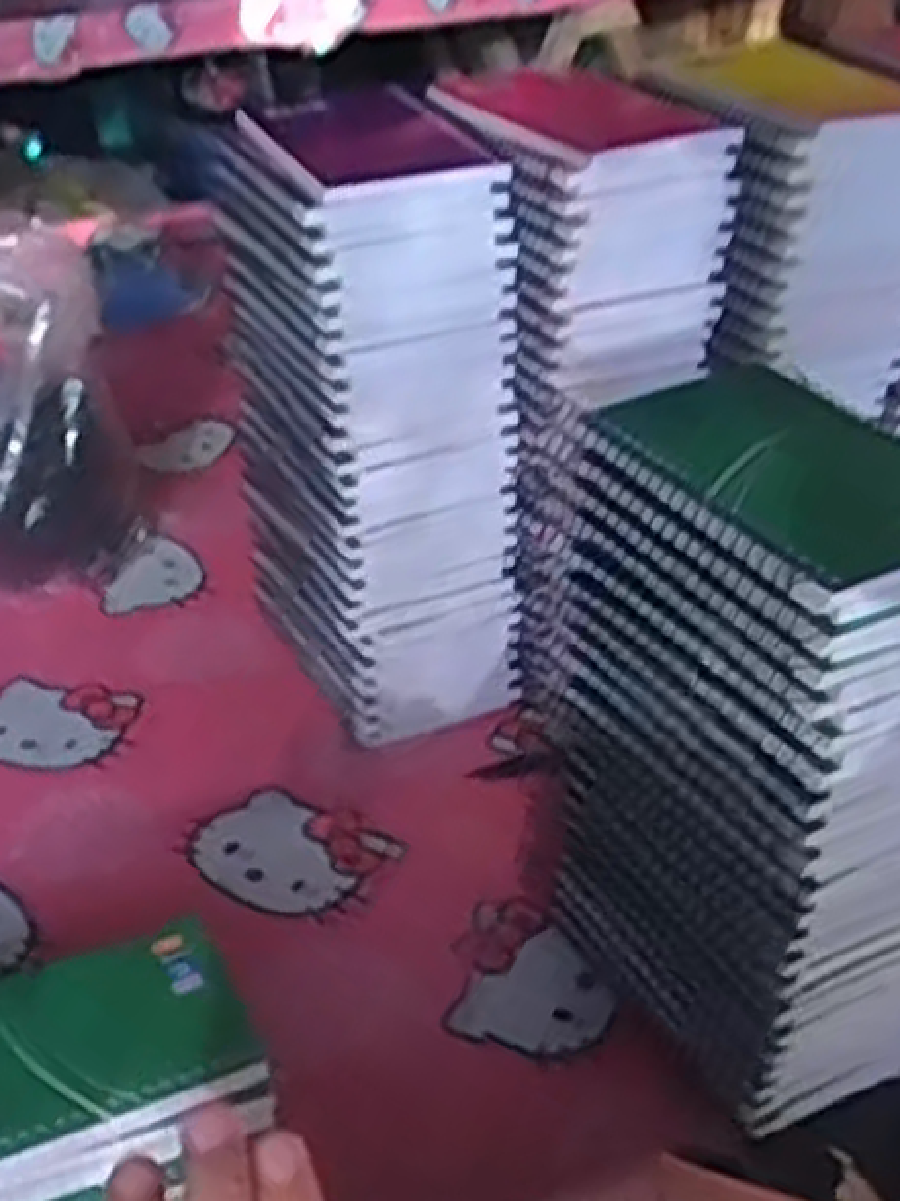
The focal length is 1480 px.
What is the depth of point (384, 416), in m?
0.654
